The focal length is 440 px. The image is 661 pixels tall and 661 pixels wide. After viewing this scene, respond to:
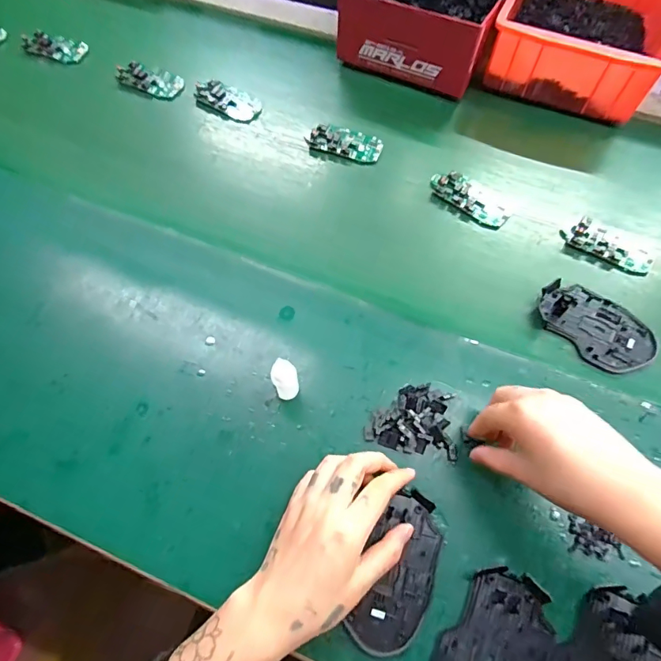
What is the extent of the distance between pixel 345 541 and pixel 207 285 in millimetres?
283

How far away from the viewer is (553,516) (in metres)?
0.371

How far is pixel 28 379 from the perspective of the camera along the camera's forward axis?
0.426 metres

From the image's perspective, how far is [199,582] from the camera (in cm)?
35.3

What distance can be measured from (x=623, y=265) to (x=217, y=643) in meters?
0.517

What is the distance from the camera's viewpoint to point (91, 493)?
1.262 ft

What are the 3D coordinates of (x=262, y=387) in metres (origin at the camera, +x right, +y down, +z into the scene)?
(-0.064, 0.053, 0.421)

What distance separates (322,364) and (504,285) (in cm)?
21.4

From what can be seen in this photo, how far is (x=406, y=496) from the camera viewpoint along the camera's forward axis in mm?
372

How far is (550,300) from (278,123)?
400mm

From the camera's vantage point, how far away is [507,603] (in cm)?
34.2

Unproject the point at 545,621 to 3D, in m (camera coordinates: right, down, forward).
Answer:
(0.163, 0.220, 0.336)

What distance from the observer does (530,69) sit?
1.842ft

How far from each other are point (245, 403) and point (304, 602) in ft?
0.564

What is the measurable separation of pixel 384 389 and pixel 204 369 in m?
0.173

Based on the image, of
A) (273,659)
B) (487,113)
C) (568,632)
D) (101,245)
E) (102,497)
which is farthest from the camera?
(487,113)

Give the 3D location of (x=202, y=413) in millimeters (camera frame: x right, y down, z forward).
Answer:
(-118, 76, 408)

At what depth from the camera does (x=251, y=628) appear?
0.304m

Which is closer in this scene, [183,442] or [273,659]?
[273,659]

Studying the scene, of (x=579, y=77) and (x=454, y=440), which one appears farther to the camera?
(x=579, y=77)

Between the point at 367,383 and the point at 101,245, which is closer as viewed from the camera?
the point at 367,383

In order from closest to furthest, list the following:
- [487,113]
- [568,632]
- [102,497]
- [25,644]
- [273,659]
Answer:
[273,659], [568,632], [102,497], [487,113], [25,644]

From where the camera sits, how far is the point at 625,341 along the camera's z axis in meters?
0.439
